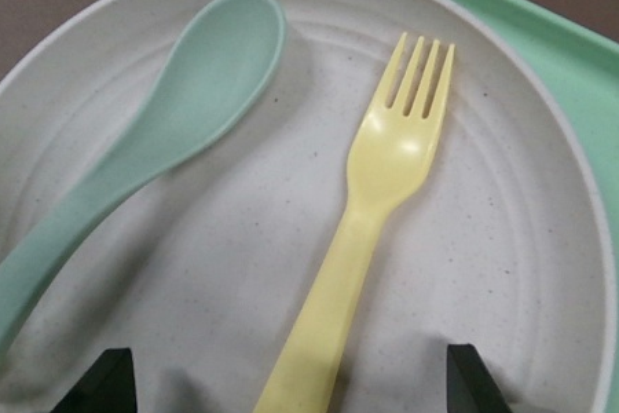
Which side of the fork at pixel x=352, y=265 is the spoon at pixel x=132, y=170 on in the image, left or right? Left
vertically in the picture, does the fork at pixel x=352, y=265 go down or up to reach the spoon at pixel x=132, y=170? Up
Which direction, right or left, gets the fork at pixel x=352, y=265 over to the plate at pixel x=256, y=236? Left
